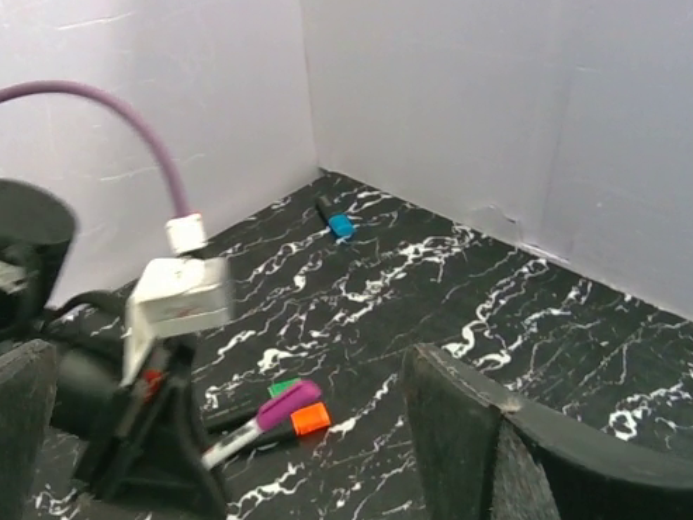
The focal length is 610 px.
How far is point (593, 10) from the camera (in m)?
0.589
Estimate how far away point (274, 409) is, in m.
0.605
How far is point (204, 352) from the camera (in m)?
0.708
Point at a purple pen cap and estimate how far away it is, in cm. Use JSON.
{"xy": [301, 395], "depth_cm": 61.3}
